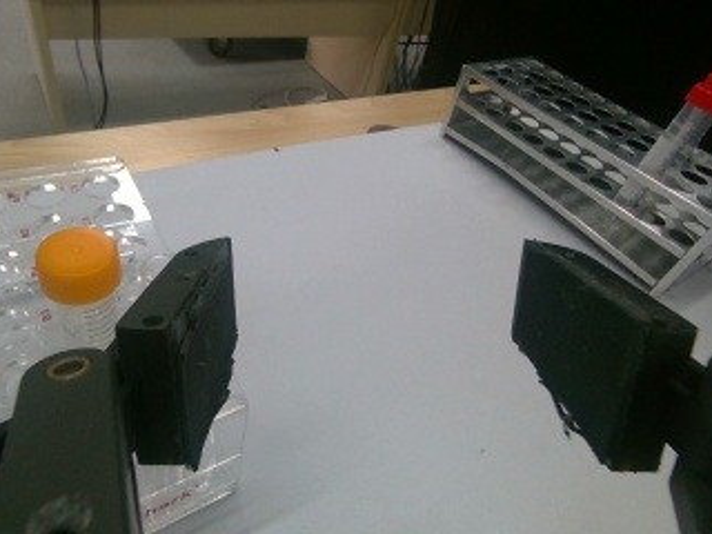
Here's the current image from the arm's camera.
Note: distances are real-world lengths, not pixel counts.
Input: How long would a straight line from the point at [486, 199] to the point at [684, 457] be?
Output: 0.370m
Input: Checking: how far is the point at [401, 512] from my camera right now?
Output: 0.217m
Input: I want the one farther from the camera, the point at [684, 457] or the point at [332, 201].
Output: the point at [332, 201]
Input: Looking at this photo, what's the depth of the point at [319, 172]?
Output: 0.398m
